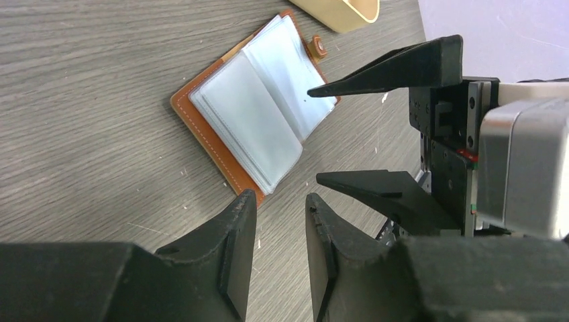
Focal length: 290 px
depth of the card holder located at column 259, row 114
22.4 cm
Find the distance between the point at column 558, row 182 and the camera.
8.4 cm
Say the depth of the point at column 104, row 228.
15.3 cm
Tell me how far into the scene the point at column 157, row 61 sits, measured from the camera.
18.1 cm
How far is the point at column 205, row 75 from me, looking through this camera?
19.7 cm
